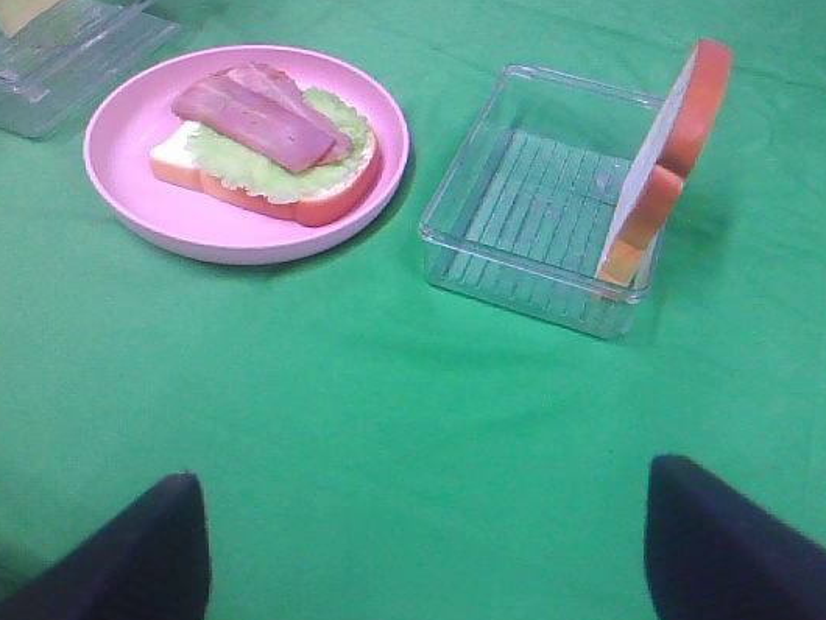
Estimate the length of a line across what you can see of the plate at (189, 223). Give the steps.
True span ≈ 20.2 cm
Opposite edges: (84, 155), (407, 155)
Apparent span = 407 - 84 = 323 px
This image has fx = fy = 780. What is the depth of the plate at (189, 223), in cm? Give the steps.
Distance from the camera = focal length × true span / apparent span = 780 × 20.2 / 323 = 48.8 cm
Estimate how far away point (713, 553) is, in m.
0.10
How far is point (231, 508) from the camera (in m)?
0.37
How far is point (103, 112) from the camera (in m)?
0.52
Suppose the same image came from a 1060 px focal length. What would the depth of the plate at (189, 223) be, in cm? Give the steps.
Distance from the camera = focal length × true span / apparent span = 1060 × 20.2 / 323 = 66.3 cm
